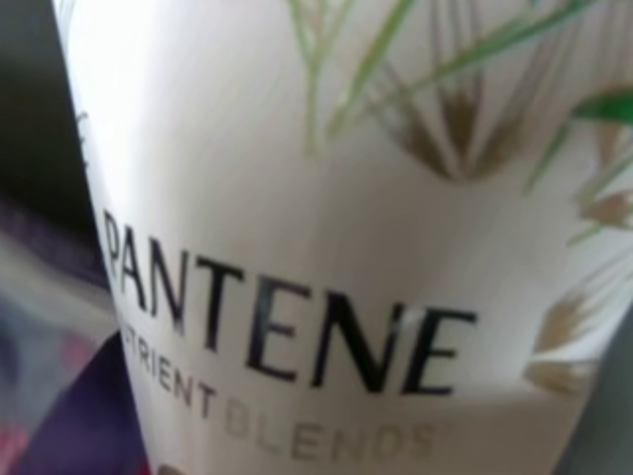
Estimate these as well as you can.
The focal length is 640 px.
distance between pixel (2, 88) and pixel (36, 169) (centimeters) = 1.2
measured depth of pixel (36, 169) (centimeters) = 9.4
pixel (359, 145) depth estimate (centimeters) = 5.1
